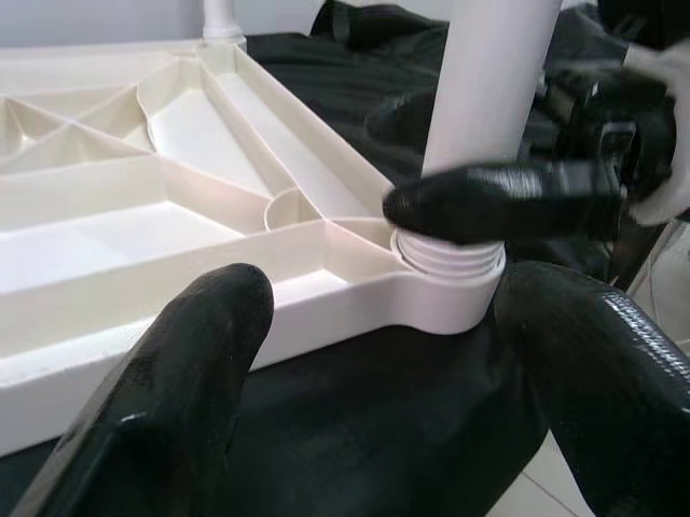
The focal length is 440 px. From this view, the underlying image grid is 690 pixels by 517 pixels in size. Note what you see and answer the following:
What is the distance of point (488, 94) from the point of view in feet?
0.489

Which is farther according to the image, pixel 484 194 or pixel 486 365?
pixel 486 365

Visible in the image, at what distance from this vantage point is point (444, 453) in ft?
0.578

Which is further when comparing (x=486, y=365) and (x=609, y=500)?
(x=486, y=365)

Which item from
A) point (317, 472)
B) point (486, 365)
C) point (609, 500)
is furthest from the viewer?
point (486, 365)

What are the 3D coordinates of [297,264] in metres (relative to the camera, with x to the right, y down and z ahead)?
(-0.023, 0.001, 0.194)

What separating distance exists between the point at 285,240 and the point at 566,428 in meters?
0.132

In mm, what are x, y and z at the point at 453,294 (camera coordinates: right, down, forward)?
(43, 14, 186)

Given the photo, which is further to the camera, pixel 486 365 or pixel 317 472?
pixel 486 365

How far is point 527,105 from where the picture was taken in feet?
0.511

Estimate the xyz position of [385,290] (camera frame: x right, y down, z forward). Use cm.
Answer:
(1.5, 1.2, 18.8)

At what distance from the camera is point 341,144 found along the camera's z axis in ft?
0.855

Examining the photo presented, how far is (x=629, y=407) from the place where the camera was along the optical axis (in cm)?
6.2

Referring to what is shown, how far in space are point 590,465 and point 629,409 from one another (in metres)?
0.014

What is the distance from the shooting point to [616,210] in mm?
133

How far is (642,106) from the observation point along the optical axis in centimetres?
14.2

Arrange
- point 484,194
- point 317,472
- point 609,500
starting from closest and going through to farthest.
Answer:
1. point 609,500
2. point 484,194
3. point 317,472

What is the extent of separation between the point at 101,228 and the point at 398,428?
0.176 meters

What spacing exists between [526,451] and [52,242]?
0.251 metres

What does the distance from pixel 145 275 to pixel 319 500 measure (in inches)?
4.02

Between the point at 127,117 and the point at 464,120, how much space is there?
0.265 meters

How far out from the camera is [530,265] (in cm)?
9.4

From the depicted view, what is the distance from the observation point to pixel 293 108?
0.324m
